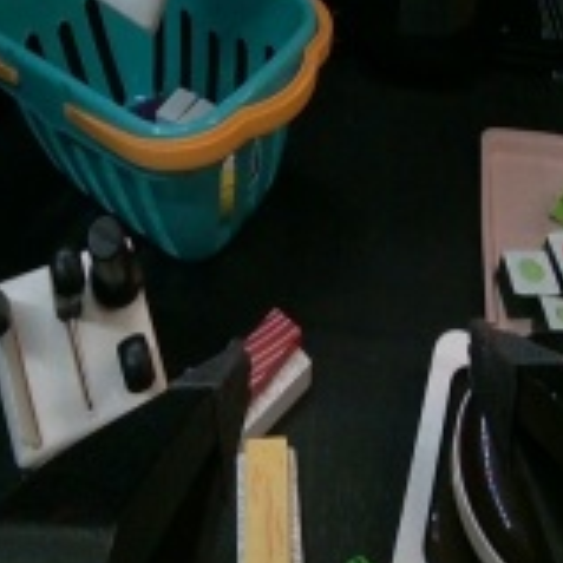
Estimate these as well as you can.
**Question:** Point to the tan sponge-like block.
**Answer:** (267,522)

